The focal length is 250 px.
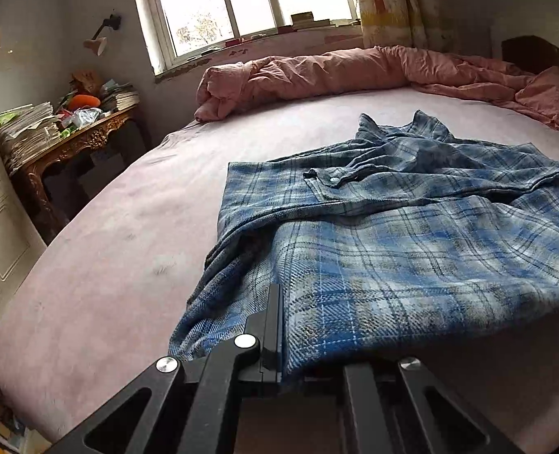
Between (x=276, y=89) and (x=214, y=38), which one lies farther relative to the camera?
(x=214, y=38)

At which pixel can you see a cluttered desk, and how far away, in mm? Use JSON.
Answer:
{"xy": [75, 137], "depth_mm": 804}

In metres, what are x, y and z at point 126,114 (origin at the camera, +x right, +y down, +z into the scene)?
(-0.893, -0.652, 1.160)

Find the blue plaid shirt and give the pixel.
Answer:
[427, 232]

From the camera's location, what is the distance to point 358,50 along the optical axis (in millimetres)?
926

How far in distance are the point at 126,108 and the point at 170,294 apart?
1427 millimetres

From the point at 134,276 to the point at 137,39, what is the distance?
1613 mm

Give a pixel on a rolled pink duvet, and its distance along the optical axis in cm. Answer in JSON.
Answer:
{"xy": [345, 71], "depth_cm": 89.4}

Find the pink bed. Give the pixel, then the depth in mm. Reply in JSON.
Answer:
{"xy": [111, 248], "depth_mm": 307}

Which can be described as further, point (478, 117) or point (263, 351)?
point (478, 117)

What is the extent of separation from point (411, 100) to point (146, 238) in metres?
0.869

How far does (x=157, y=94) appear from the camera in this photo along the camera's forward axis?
1255 millimetres

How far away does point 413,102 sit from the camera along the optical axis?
2.233 feet

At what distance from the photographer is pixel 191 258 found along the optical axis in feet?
0.834

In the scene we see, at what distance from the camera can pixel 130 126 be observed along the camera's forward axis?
1.279 metres

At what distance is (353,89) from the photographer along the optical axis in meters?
0.926

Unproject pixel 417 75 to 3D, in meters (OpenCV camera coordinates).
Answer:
(0.587, -0.646, 0.805)

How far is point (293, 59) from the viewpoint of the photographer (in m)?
0.958

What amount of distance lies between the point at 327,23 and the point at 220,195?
1296mm

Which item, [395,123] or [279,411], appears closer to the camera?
[279,411]

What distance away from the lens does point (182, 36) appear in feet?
3.931
